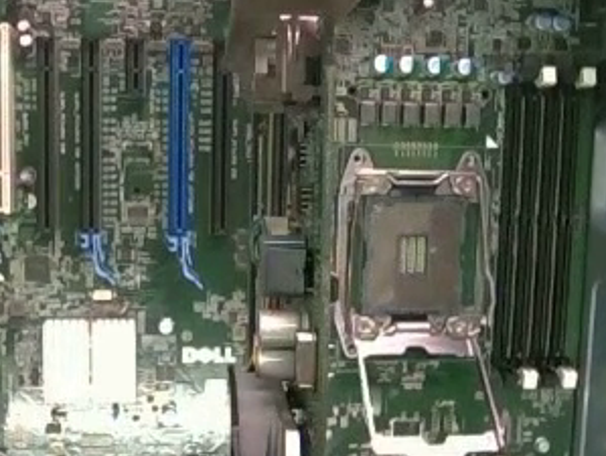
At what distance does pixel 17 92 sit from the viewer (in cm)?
36.0

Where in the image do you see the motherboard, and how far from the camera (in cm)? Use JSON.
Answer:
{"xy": [120, 359], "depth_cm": 37.6}

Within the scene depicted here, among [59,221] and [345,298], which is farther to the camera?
[345,298]

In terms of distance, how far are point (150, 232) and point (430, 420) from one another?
0.562ft

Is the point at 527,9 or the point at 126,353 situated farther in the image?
the point at 527,9

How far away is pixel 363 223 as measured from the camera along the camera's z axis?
0.40 metres

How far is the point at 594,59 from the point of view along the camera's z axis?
0.41 m

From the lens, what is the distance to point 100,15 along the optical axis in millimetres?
366

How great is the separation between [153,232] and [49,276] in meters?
0.05

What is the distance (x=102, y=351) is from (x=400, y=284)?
0.15 meters

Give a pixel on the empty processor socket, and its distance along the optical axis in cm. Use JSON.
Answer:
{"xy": [404, 246], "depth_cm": 39.9}

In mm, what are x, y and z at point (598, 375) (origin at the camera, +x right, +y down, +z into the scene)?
(145, 74, 407)

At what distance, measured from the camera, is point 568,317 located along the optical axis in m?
0.42

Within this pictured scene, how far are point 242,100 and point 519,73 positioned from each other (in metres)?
0.14

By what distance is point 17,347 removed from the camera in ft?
1.22

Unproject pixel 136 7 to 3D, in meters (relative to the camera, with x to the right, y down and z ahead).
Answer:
(-0.078, -0.103, 0.369)

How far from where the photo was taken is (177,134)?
0.37 metres

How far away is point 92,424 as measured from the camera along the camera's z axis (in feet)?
1.25
